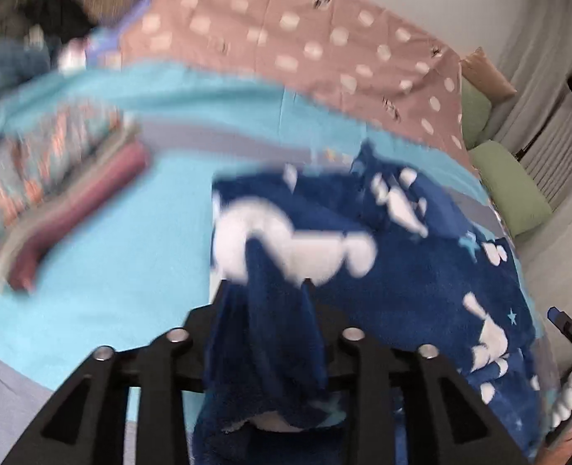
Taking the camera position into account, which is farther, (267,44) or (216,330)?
(267,44)

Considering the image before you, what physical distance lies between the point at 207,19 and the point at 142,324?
92.8cm

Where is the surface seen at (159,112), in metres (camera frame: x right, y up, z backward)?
(-0.222, 0.213, -0.378)

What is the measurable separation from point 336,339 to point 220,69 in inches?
24.42

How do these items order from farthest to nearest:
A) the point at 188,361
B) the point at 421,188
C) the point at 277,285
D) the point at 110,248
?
the point at 421,188
the point at 110,248
the point at 277,285
the point at 188,361

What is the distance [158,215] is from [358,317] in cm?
17.4

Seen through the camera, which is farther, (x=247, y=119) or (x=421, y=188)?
(x=247, y=119)

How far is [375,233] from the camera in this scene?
196mm

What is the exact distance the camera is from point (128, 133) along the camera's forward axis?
7.78 inches

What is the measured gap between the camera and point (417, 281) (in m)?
0.178

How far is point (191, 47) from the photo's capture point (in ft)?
1.738

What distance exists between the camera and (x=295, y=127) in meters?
0.546

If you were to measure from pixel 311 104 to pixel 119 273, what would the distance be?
1.933 ft

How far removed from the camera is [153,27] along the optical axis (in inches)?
21.66

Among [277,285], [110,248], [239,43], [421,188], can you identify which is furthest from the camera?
[239,43]

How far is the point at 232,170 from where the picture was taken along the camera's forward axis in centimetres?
25.6

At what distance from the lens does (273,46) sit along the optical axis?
65.1 cm

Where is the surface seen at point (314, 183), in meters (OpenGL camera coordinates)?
(0.026, 0.044, -0.228)

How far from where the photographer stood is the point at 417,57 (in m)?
0.842

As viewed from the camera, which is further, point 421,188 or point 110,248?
point 421,188

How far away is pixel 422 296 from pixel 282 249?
0.377ft

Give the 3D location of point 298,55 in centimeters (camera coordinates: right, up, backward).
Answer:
(5.0, 55.7, -67.1)

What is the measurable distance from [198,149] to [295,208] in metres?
0.164
